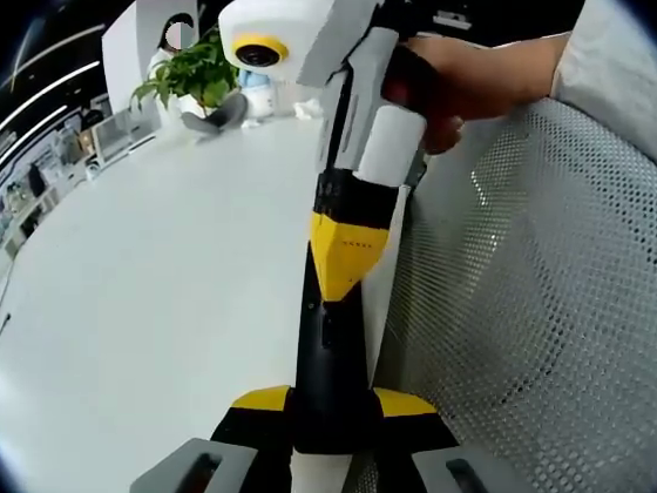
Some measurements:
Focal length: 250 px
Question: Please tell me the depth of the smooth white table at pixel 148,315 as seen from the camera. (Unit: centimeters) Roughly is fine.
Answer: about 16cm

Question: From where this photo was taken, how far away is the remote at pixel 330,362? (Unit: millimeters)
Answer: about 112mm

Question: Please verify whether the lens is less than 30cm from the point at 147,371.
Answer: yes

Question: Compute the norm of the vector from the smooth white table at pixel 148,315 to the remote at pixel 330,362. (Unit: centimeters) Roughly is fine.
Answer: about 16cm

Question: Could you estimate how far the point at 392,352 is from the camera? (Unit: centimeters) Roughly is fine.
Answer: about 15cm

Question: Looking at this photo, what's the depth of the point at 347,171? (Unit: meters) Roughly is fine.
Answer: about 0.09m

